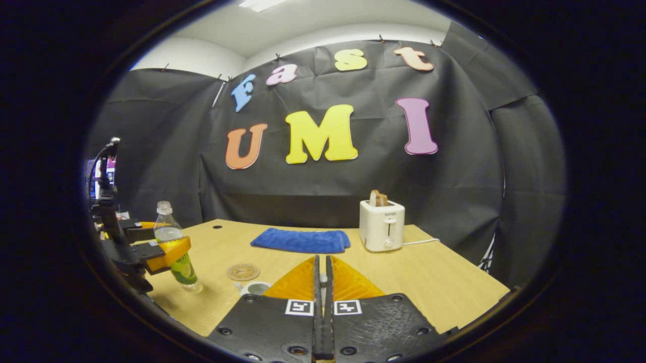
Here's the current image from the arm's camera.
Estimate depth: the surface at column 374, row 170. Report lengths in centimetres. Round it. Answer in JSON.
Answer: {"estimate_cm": 67}
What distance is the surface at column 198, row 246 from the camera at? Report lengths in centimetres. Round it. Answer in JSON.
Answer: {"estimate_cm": 44}
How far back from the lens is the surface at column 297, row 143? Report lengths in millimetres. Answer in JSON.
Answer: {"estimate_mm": 791}
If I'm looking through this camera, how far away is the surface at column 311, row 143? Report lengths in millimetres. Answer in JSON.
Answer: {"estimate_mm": 770}
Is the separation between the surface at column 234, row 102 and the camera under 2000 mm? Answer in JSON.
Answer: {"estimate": true}
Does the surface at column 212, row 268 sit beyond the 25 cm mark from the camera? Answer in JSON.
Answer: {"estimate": true}
